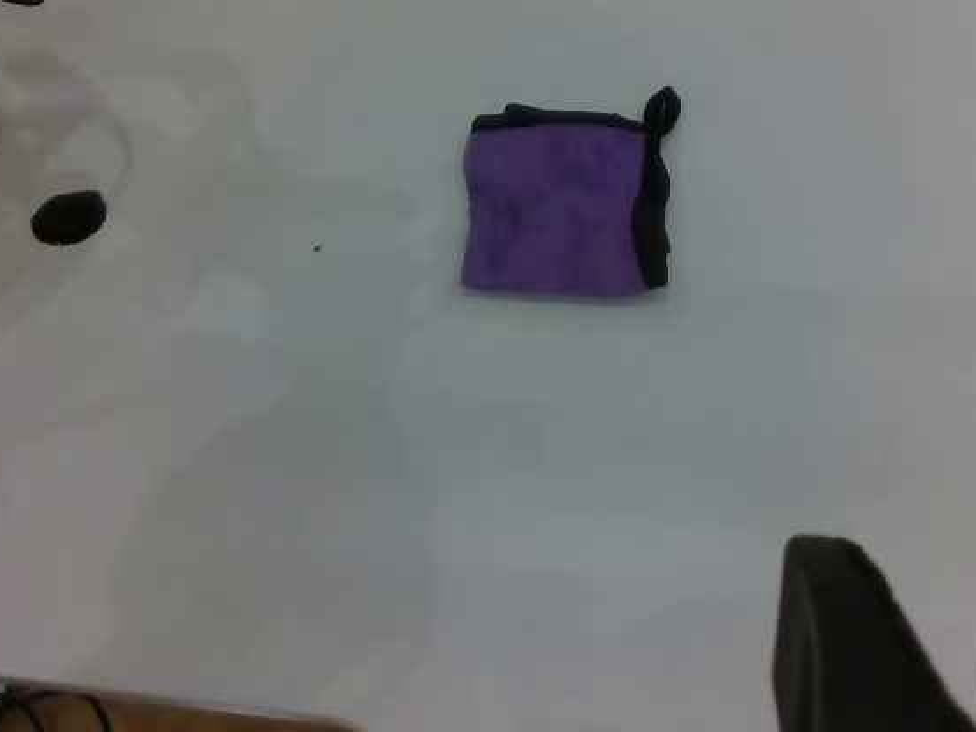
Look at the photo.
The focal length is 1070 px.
Q: Not the length, the width: how wide is the rag?
A: About 112 mm
Q: The rag — depth?
A: About 578 mm
